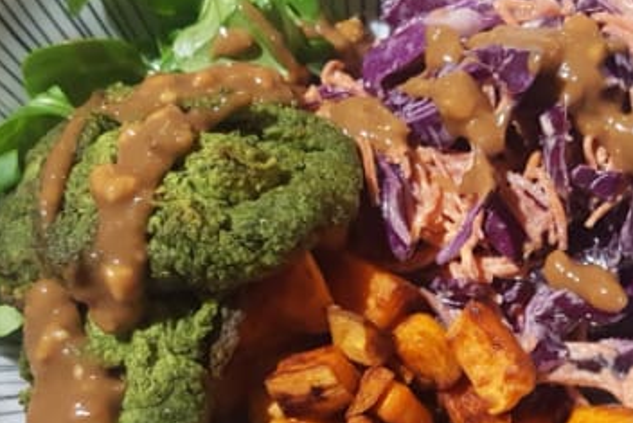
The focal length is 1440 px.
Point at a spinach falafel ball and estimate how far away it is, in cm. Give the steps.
Pixel: (227, 198)
Edges: (47, 245), (360, 166)
Apparent size = √((360 - 47)² + (245 - 166)²) = 323 px
Physical size ≈ 6.3 cm
Distance = focal length · physical size / apparent size = 1440 · 6.3 / 323 = 28.1 cm
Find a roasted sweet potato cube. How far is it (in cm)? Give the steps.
Pixel: (491, 357)
Edges: (466, 306), (515, 405)
Apparent size = √((515 - 466)² + (405 - 306)²) = 110 px
Physical size ≈ 2.2 cm
Distance = focal length · physical size / apparent size = 1440 · 2.2 / 110 = 28.8 cm
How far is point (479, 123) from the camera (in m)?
0.31
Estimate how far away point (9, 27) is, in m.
0.32
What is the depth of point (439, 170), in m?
0.31
